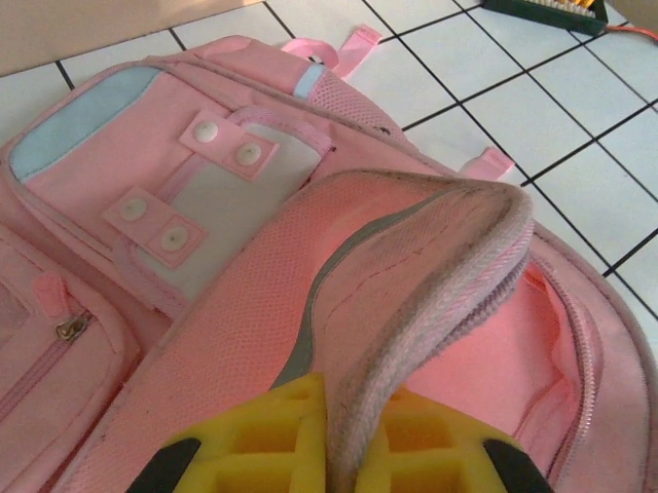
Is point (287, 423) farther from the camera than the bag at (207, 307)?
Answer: No.
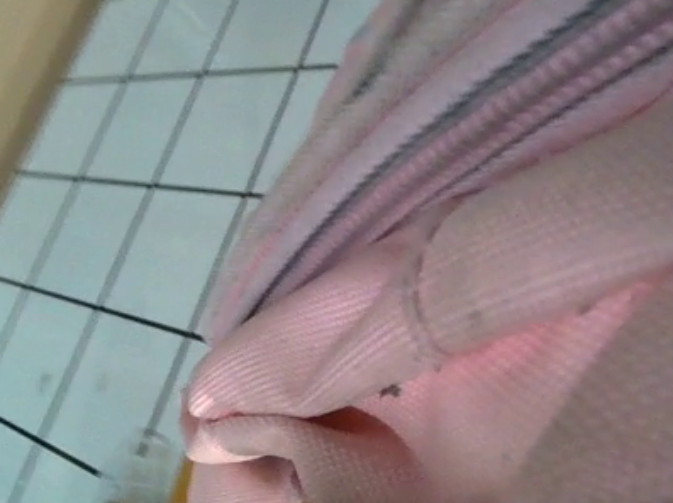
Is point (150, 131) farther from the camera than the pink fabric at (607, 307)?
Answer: Yes.
